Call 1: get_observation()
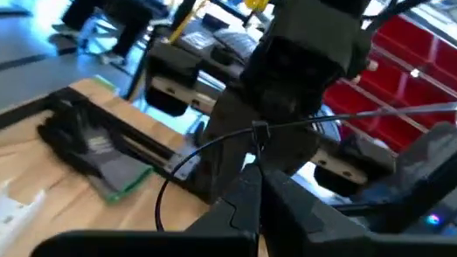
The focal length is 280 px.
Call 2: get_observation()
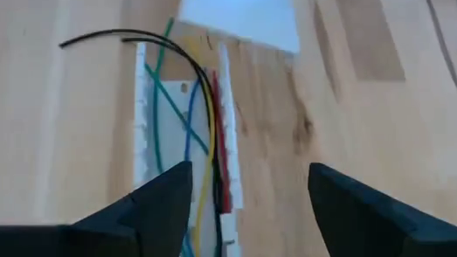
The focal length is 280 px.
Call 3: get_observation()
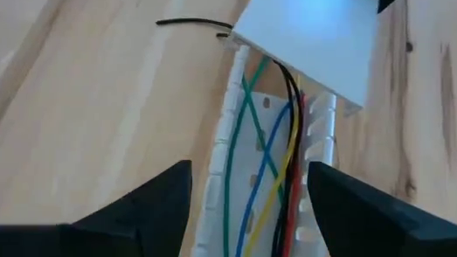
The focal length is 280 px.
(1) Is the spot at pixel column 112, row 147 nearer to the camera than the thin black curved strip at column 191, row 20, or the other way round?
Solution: the spot at pixel column 112, row 147
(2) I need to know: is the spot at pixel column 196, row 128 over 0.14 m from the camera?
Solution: yes
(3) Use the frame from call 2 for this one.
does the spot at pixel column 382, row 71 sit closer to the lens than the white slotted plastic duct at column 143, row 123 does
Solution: no
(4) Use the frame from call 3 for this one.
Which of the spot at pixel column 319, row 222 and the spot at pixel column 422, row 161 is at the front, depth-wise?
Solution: the spot at pixel column 319, row 222
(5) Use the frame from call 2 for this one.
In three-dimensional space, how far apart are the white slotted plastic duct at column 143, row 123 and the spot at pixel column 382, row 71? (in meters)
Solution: approximately 0.21 m
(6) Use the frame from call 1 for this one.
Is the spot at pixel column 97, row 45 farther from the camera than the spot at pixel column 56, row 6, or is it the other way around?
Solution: the spot at pixel column 56, row 6
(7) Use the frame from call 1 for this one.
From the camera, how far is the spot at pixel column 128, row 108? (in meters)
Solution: approximately 0.73 m
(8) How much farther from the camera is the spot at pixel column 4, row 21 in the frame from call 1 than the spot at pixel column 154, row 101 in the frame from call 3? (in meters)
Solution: 2.17 m
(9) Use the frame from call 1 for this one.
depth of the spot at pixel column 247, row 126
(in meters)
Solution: approximately 0.22 m
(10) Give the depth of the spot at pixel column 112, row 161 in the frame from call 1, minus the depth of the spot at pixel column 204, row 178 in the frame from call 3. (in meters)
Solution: 0.35 m
